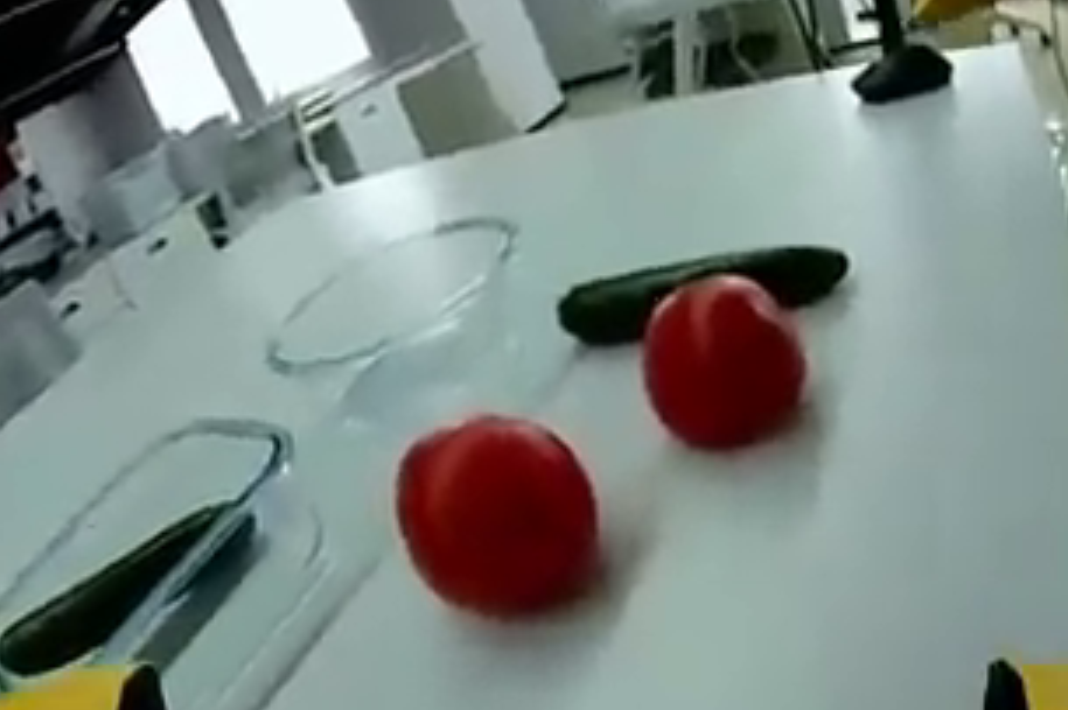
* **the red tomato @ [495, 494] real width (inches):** 2.7
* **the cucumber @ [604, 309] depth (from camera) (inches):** 15.5
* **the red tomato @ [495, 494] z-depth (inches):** 9.4
